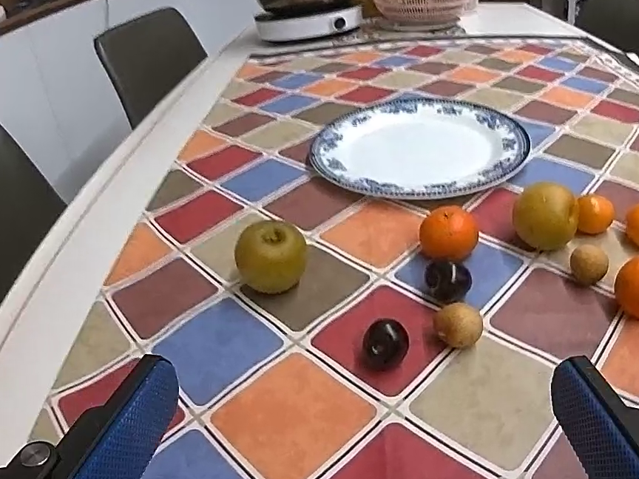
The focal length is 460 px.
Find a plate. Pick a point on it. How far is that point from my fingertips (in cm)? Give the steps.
Where the fingertips would meet: at (364, 348), depth ≈ 13.1 cm
Plate: at (404, 146), depth ≈ 45.5 cm
Forward = object depth - fingertip depth = 45.5 - 13.1 = 32.4 cm
Right of the fingertips ≈ 4.1 cm
Down from the fingertips ≈ -12.0 cm
Straight-line distance = sqrt(forward^2 + right^2 + down^2) = sqrt(32.4^2 + 4.1^2 + (-12.0)^2) = 34.8 cm
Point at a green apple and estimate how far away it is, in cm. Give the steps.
Position in the image: (268, 250)
Edge pixels: (271, 220), (271, 293)
Apparent size = 293 - 220 = 73 px
Actual size ≈ 4.8 cm
Distance = focal length * actual size / apparent size = 460 * 4.8 / 73 = 30.2 cm
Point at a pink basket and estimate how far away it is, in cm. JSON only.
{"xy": [400, 3], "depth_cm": 86.1}
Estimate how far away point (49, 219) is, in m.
0.72
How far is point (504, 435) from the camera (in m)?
0.20
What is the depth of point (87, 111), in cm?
113.3
